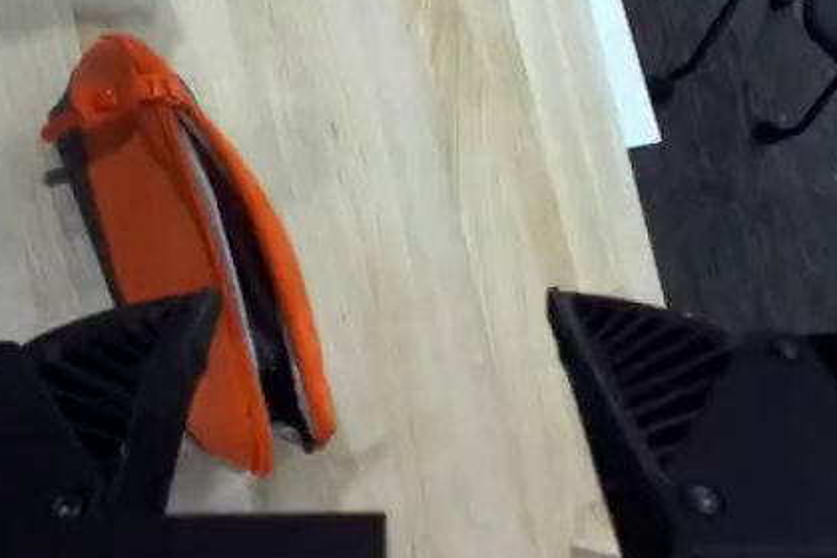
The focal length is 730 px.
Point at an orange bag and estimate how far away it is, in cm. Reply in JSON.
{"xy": [176, 208], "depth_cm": 35.3}
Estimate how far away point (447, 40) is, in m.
0.538
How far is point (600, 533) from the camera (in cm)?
51.2
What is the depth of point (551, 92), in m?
0.578
